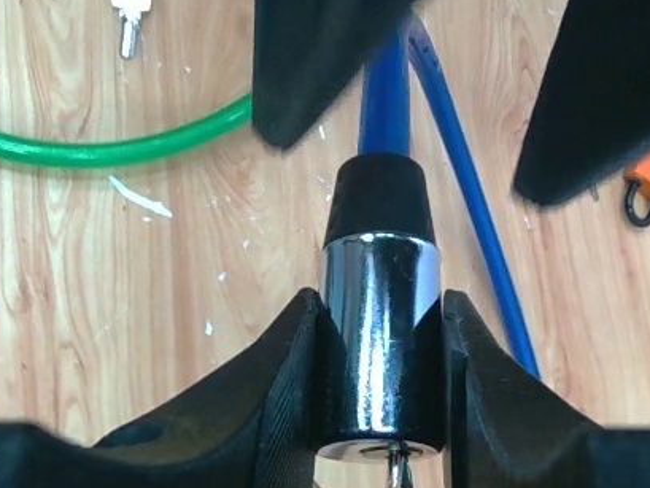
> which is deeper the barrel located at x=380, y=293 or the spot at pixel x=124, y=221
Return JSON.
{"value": "spot at pixel x=124, y=221"}
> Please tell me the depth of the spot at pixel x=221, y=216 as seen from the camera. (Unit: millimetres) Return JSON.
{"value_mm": 360}
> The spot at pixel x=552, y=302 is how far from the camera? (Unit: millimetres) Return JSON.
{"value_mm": 440}
